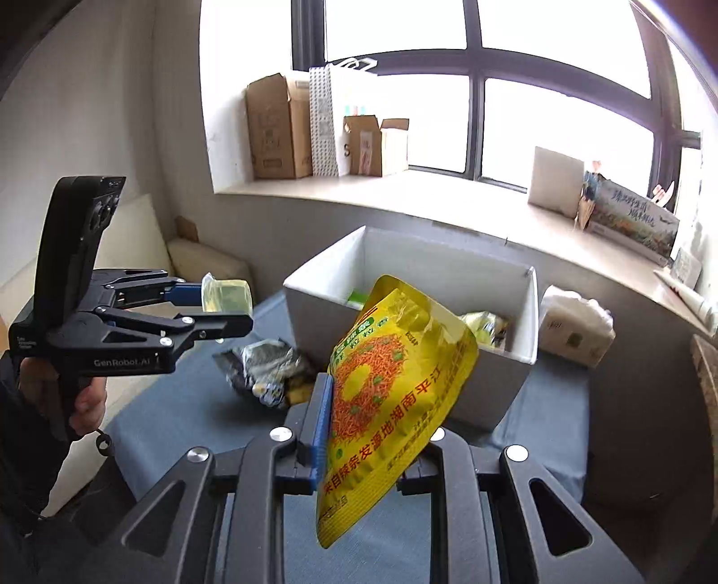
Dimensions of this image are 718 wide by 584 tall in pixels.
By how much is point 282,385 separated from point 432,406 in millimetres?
262

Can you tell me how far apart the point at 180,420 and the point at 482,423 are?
37.9cm

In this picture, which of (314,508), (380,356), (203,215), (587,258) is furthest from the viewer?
(203,215)

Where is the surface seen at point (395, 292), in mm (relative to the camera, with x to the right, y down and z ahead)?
(19, -9, 128)

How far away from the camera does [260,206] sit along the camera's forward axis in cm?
72.3

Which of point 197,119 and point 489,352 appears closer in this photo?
point 489,352

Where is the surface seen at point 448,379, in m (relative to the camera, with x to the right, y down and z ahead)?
(0.029, 0.021, 0.080)

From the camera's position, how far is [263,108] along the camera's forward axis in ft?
2.386

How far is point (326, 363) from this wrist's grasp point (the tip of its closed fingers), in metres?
0.241

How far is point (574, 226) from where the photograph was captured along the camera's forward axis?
0.512 metres

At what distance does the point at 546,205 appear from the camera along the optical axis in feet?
1.975

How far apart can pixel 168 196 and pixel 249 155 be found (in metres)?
0.574

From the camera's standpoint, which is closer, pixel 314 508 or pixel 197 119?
pixel 314 508

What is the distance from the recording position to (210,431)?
11.24 inches

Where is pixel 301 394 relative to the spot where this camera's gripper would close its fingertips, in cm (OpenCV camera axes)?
(-6.0, 5.6, 16.5)

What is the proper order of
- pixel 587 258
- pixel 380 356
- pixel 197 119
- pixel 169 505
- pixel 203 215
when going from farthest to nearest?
1. pixel 203 215
2. pixel 197 119
3. pixel 587 258
4. pixel 380 356
5. pixel 169 505

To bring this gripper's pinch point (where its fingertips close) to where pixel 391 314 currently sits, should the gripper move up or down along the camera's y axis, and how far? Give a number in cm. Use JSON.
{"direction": "up", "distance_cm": 3.5}

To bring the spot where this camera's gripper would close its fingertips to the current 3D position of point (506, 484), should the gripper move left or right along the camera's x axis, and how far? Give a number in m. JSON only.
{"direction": "right", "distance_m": 0.040}

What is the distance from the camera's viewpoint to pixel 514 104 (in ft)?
2.033

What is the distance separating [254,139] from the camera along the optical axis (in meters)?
0.825

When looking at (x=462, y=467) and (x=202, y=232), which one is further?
(x=202, y=232)

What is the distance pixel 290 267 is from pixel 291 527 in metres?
0.687

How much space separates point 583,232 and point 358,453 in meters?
0.731

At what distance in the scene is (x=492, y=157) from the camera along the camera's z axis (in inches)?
30.78

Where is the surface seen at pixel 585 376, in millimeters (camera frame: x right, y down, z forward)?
(371, 105, 317)

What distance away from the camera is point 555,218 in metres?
0.543

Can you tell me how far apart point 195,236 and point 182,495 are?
1.289 metres
